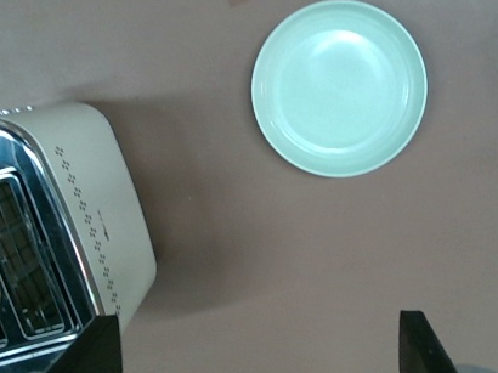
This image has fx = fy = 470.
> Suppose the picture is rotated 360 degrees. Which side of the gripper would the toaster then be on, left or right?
Left
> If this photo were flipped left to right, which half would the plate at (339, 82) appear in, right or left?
Left
